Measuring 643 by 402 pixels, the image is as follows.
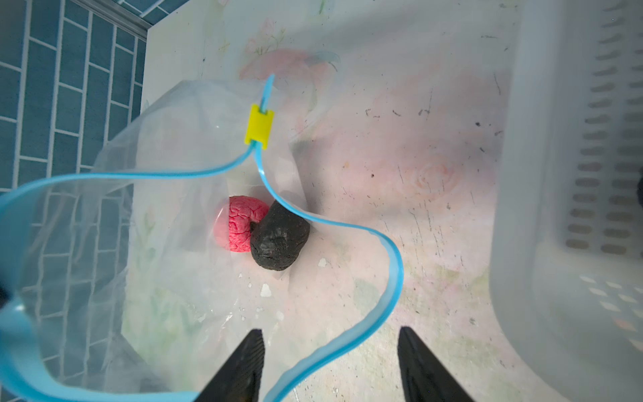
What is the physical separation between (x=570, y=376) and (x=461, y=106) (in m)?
0.197

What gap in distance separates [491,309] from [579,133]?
0.130m

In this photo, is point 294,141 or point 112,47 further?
point 112,47

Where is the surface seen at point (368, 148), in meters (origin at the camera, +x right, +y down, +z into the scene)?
(0.043, -0.060, 0.233)

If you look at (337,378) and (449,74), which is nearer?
(449,74)

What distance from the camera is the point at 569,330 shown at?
0.152m

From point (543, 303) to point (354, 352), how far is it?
0.535ft

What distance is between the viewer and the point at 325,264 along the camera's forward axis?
255mm

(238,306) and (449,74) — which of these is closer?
(449,74)

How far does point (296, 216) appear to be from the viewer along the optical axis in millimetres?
245

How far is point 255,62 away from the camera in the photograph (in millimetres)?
331

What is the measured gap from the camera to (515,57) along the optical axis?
0.567ft

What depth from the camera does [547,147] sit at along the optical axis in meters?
0.161

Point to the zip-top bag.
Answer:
(156,156)

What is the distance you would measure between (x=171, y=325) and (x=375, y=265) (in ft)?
1.415

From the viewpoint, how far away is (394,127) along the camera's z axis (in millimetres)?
220

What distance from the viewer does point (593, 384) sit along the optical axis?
0.145m

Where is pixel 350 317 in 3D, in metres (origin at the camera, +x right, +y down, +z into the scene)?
(0.024, 0.104, 0.237)
